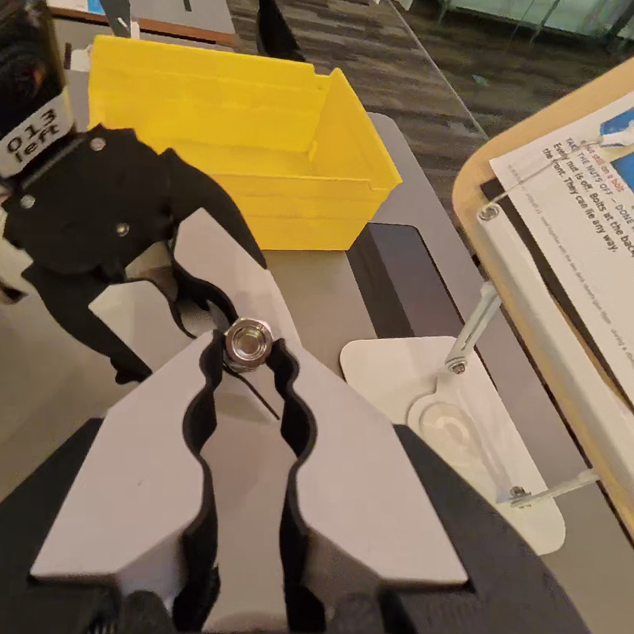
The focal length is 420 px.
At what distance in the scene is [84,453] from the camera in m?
0.075

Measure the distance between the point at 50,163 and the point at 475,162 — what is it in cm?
30.1

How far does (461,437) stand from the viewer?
0.407 meters

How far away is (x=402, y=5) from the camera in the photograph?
498.5 cm

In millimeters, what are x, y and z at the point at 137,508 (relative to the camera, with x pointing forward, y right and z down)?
(65, -32, 34)

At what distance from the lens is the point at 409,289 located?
53.2 cm

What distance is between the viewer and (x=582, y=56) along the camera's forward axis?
5.570 metres

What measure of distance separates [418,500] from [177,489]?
0.145ft

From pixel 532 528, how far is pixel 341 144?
18.05 inches

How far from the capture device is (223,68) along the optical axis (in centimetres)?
51.6

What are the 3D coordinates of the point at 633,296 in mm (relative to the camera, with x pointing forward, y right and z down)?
(272, 173, -6)

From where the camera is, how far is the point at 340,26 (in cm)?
417.4

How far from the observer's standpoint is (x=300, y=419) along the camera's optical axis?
9.9 centimetres

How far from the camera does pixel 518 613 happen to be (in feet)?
0.192

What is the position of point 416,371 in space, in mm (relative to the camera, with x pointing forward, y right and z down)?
(449, 97, 62)

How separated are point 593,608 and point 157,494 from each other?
442 millimetres
